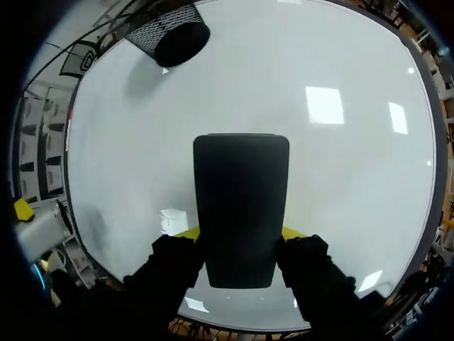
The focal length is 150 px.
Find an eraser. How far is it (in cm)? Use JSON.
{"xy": [241, 202], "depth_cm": 7.9}
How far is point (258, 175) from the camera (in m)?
0.076
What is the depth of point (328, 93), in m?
0.112
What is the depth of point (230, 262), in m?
0.086
